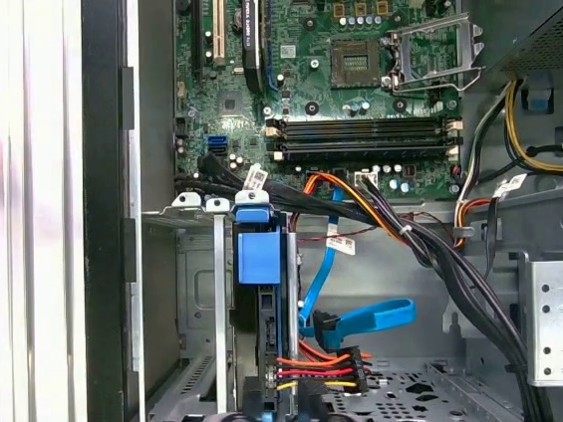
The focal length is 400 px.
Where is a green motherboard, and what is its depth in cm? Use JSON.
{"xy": [328, 60], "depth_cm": 34.1}
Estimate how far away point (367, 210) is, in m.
0.286
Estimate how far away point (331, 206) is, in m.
0.282
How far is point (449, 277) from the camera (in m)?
0.246
